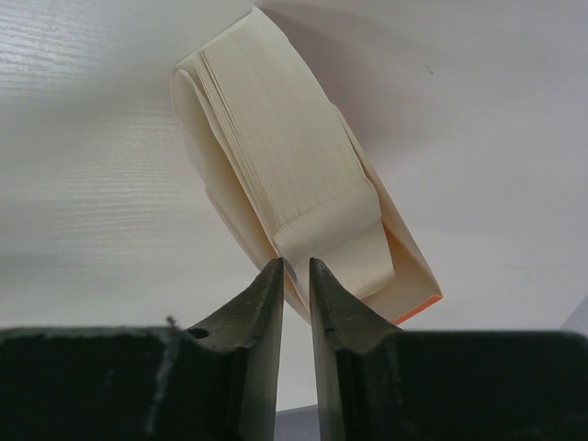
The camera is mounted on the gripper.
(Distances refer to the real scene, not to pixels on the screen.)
the spot at pixel (432,69) to the spot at pixel (477,103) straight line - 5 centimetres
the spot at pixel (121,194)/the spot at pixel (406,164) farther from lens - The spot at pixel (406,164)
spatial distance the spot at pixel (302,119) to the spot at pixel (52,67) - 14 centimetres
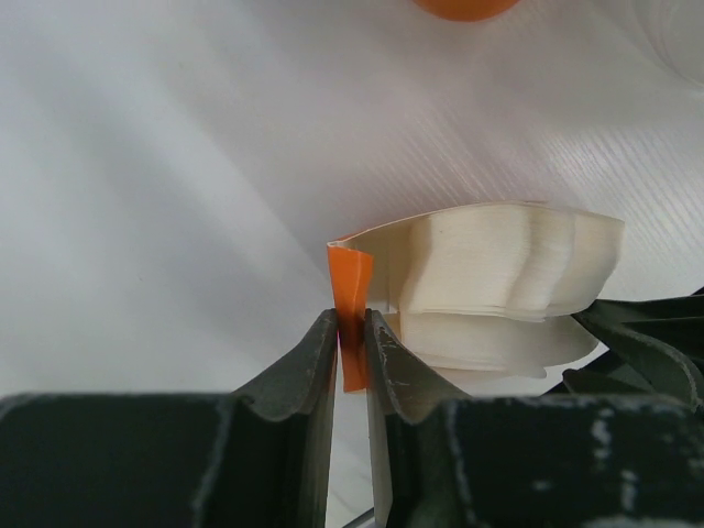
the spot at pixel (488,342) to the spot at pixel (56,369) straight line - 31 centimetres
the spot at pixel (341,254)/the spot at pixel (488,342) farther from lens - The spot at pixel (488,342)
spatial distance the spot at pixel (374,211) to the spot at pixel (650,345) - 16 centimetres
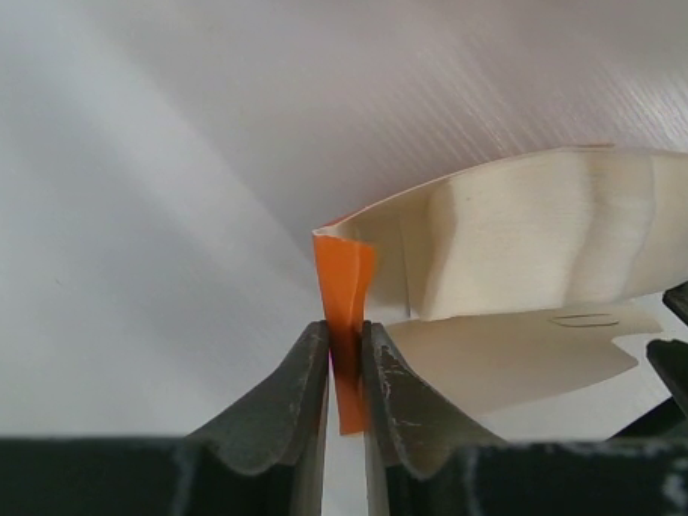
the spot at pixel (21,11) to the spot at pixel (178,234) straight line - 12 centimetres
the spot at pixel (350,387)/the spot at pixel (460,341) farther from lens - The spot at pixel (460,341)
spatial distance the spot at pixel (350,387) to the spot at pixel (460,341) - 5 centimetres
